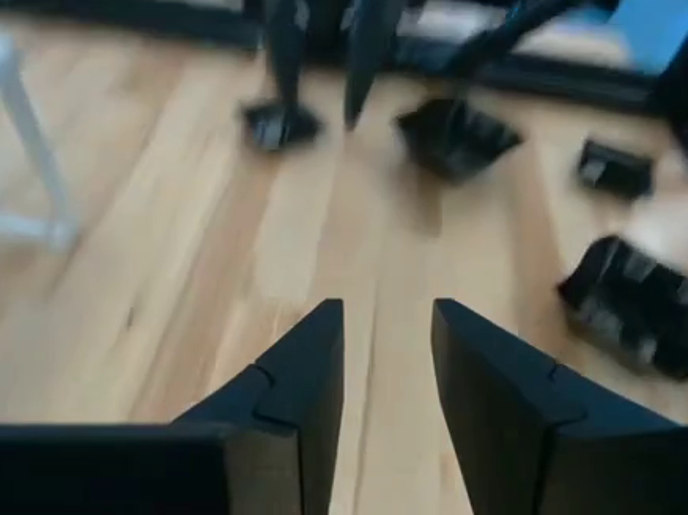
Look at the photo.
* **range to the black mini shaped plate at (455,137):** 44.3 cm
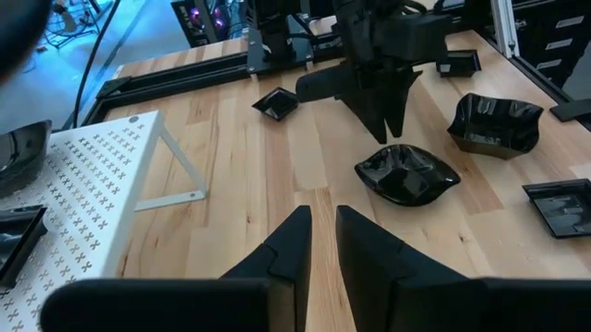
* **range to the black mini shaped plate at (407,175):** 32.5 cm
